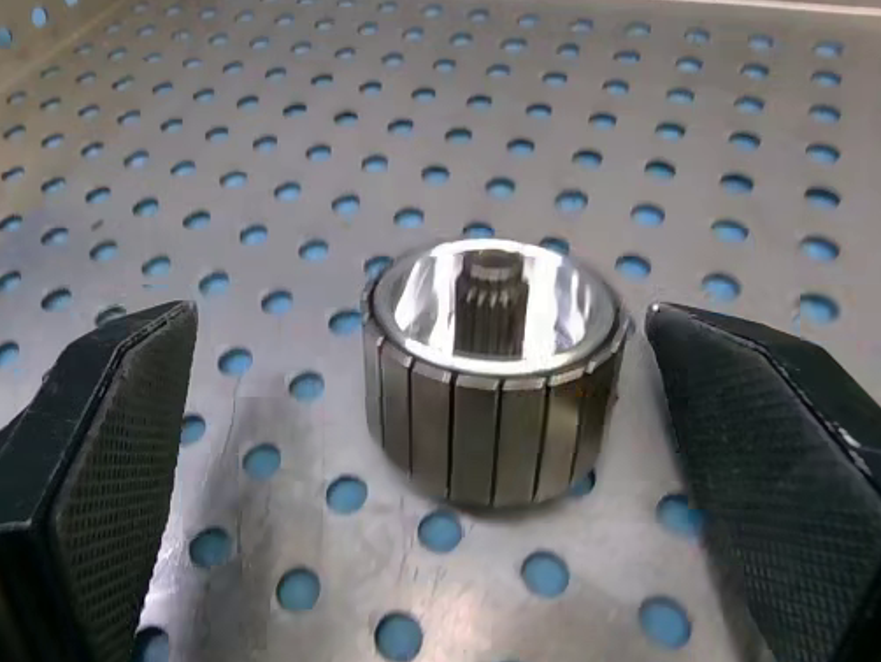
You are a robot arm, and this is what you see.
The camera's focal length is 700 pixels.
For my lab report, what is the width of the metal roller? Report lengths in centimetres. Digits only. 3.3
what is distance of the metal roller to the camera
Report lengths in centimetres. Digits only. 8.6
